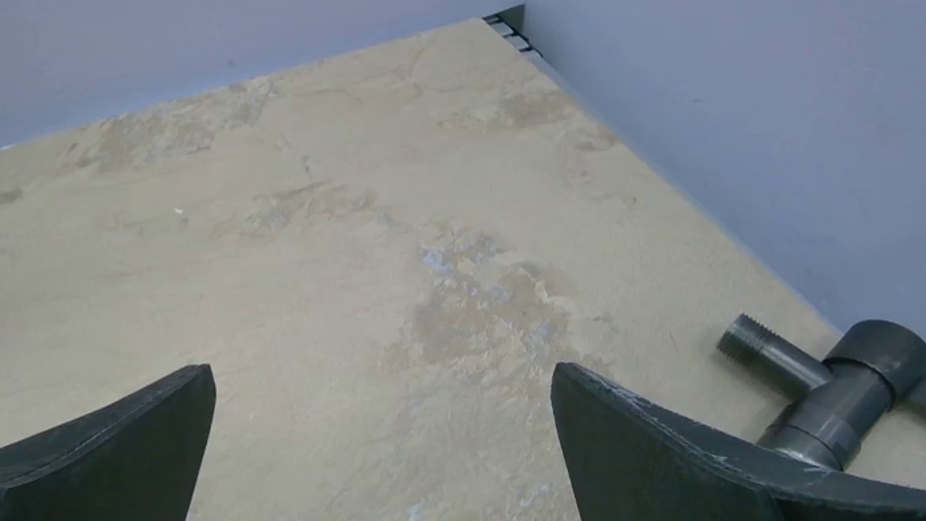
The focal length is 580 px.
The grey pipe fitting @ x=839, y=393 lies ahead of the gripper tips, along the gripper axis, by 39 millimetres.
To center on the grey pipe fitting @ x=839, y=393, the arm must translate right.
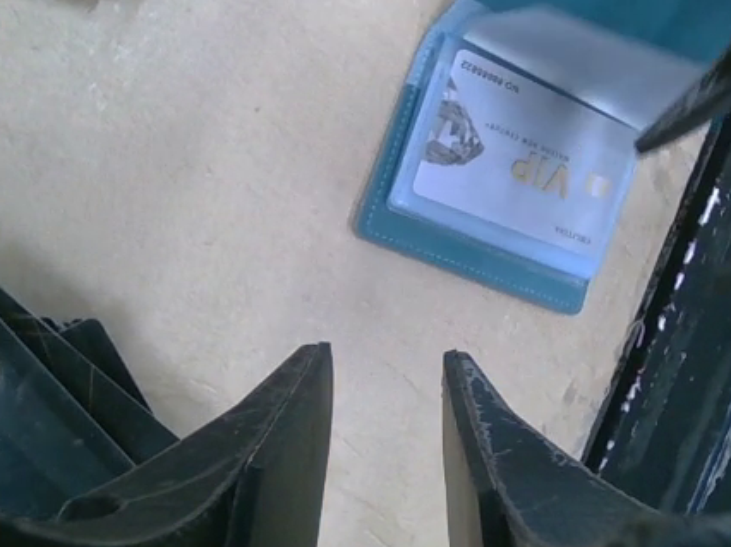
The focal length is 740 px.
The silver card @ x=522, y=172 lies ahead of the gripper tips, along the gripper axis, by 123 millimetres.
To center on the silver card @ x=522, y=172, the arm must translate right.
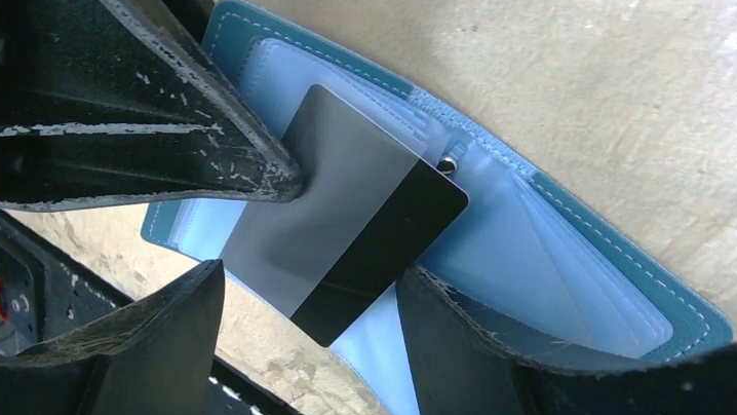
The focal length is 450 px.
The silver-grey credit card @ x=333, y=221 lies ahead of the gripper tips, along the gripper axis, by 6 millimetres.
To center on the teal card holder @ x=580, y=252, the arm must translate right.
